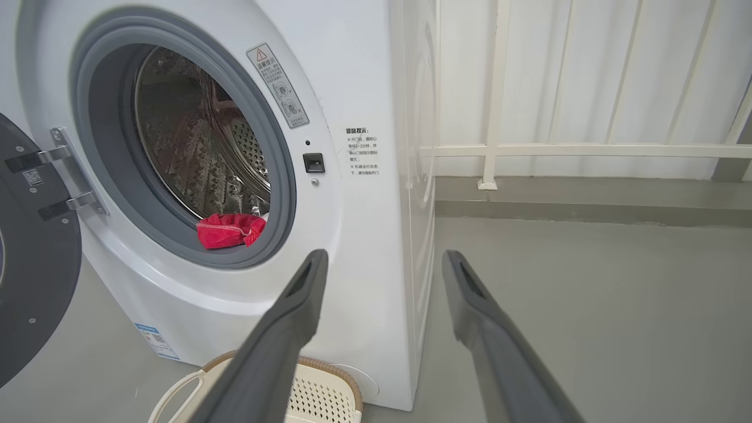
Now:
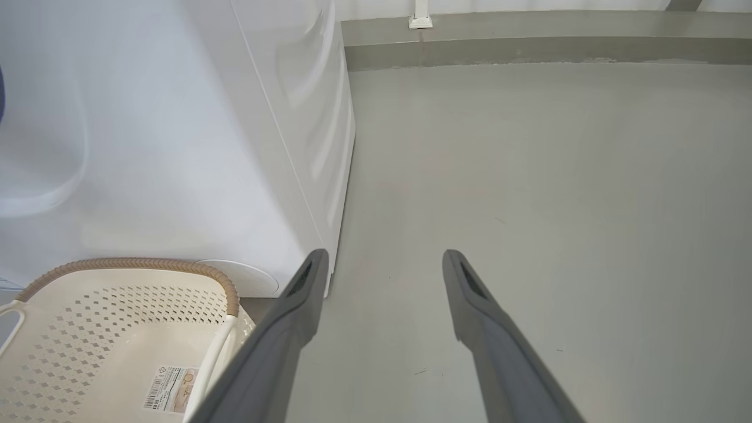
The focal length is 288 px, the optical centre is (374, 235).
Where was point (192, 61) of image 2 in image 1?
[396, 267]
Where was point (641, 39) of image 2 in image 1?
[687, 208]
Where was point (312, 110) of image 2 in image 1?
[423, 268]
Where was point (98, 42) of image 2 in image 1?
[354, 253]
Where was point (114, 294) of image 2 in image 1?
hidden
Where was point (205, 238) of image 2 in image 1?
[347, 349]
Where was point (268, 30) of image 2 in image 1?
[417, 237]
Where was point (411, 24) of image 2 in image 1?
[480, 186]
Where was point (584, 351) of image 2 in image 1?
out of view
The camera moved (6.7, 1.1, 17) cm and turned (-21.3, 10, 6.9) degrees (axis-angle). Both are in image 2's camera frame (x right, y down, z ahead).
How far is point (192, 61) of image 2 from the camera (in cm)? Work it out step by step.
In image 1: (396, 267)
Lens distortion: small
Corrected for the turn = (396, 267) rotated by (21.3, -10, -6.9) degrees = (342, 158)
Disparity in x = 342 - 192 = 150 px
Pixels from centre = 342 - 374 = -32 px
Depth = (focal length * move right - pixels from centre * move ahead) / disparity = (288 * 6.7 - (-32) * 17) / 150 = (1929.6 - (-544)) / 150 = 2473.6 / 150 = 16.5 cm
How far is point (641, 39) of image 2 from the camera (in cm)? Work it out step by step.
In image 1: (687, 208)
Lens distortion: too large to triangulate
Depth by eye ≈ 77.4 cm
